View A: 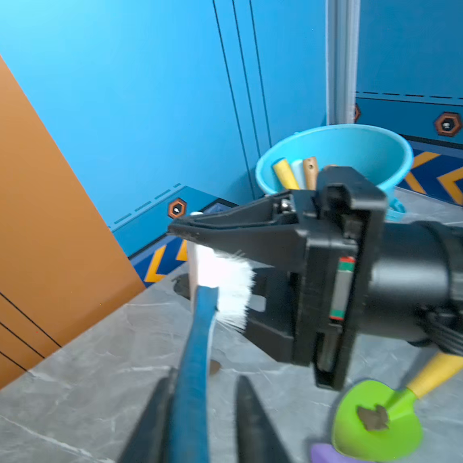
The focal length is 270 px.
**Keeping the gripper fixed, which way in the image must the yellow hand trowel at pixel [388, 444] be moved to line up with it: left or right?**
Left.

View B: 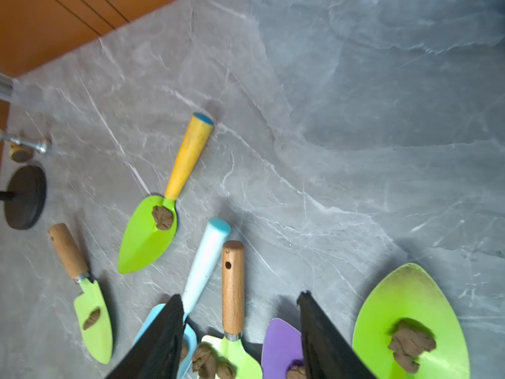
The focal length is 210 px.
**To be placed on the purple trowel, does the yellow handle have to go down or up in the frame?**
Down.

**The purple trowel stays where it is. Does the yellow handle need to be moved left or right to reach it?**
Right.

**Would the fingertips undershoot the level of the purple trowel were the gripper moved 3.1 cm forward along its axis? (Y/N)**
Y.

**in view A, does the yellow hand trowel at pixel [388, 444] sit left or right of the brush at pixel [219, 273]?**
Right.

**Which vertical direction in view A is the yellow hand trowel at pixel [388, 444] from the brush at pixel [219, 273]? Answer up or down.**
Down.

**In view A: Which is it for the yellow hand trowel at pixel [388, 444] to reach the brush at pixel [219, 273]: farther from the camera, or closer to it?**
Closer.

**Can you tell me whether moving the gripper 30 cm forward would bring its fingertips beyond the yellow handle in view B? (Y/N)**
Y.

